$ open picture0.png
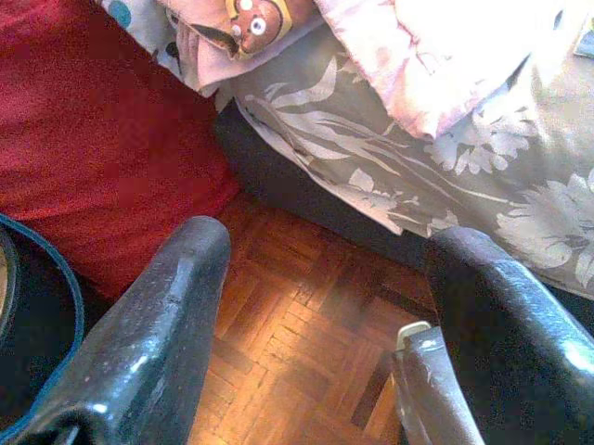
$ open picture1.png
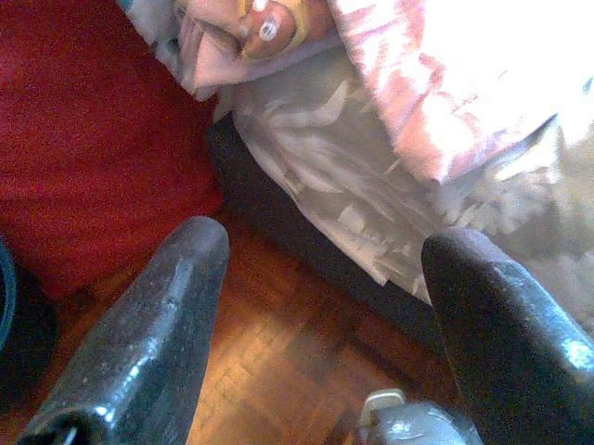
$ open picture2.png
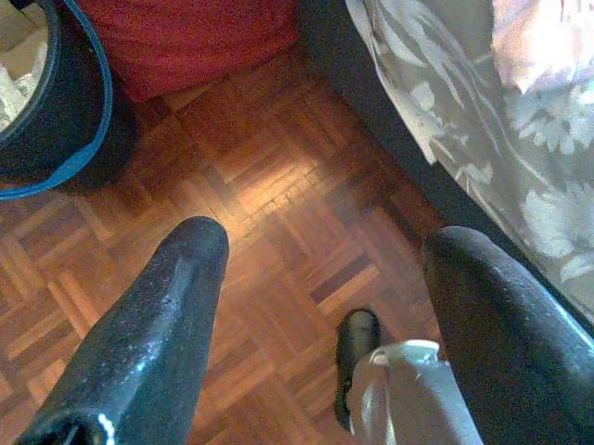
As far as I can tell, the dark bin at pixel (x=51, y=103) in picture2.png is 44.7 cm from the camera.
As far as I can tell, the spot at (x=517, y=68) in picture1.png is 28.7 cm from the camera.
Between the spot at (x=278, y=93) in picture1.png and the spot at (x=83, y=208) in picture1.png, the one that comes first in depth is the spot at (x=278, y=93) in picture1.png.
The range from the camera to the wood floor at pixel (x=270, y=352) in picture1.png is 61.5 cm.
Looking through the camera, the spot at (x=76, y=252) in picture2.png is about 68.9 cm away.
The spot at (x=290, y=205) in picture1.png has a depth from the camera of 57.4 cm.
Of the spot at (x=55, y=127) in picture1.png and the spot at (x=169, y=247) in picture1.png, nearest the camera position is the spot at (x=169, y=247) in picture1.png.
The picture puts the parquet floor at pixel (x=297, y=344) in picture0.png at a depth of 65.5 cm.
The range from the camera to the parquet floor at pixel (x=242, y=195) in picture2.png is 69.4 cm.
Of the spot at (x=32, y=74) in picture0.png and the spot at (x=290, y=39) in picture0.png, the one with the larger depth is the spot at (x=32, y=74) in picture0.png.
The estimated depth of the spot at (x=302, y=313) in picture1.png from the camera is 64.9 cm.
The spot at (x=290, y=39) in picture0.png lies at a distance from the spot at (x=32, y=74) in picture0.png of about 30.6 cm.
